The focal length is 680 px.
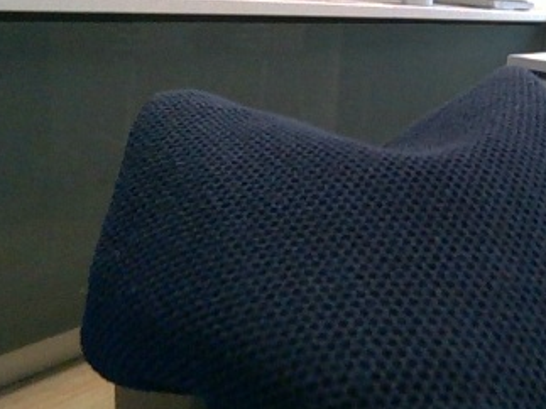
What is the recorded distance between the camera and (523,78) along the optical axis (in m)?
0.087

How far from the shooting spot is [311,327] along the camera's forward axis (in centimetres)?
6.5

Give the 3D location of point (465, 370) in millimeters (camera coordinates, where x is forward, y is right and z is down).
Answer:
(58, 17, 14)

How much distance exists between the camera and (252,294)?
0.224 feet

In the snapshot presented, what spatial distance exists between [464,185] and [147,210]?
0.115 ft

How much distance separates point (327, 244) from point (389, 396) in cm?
1.7

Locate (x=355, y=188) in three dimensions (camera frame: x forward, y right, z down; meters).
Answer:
(0.071, 0.009, -0.002)

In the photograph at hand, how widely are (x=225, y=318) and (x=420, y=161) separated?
0.026 meters

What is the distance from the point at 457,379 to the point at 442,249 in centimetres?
1.3

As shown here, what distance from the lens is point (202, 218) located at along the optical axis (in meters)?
0.074

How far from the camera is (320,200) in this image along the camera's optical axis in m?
0.071

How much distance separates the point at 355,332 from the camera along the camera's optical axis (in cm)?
6.2

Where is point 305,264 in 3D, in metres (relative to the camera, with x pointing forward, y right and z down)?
(0.068, 0.003, 0.006)

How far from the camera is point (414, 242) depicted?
0.066m

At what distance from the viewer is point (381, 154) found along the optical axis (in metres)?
0.074

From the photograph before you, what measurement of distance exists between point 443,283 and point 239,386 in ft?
0.073

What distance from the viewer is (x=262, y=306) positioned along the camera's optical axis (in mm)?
67

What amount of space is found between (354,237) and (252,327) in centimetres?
1.3
